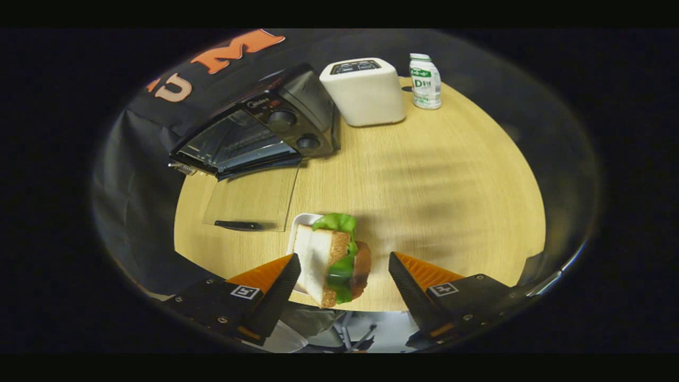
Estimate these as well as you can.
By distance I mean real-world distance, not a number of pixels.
How far is the spot at pixel (303, 298) from the spot at pixel (460, 193)? Roughly is fine. Tell me briefly. Answer: Roughly 356 mm in a straight line.
nearer the camera? the spot at pixel (243, 188) or the spot at pixel (488, 176)
Tell me briefly. Answer: The spot at pixel (488, 176) is the nearer one.
Guess how far the spot at pixel (460, 193) is from the lens. Roughly is fine. Tell me briefly. Answer: Close to 250 mm.
Depth reading at the spot at pixel (303, 298)? Roughly is fine. Tell me briefly. Answer: Its depth is about 266 mm.
How much further from the camera does the spot at pixel (244, 171) appear to be than the spot at pixel (408, 245)? Roughly is fine. Tell me briefly. Answer: Around 129 mm, I think.
Work out how far the spot at pixel (213, 239) is from the spot at pixel (488, 176). Roughly is fine. Tell me briefly. Answer: That's roughly 671 mm.
Report the depth value at the spot at pixel (213, 239). Roughly is fine. Tell me briefly. Answer: The camera is 367 mm from the spot at pixel (213, 239).
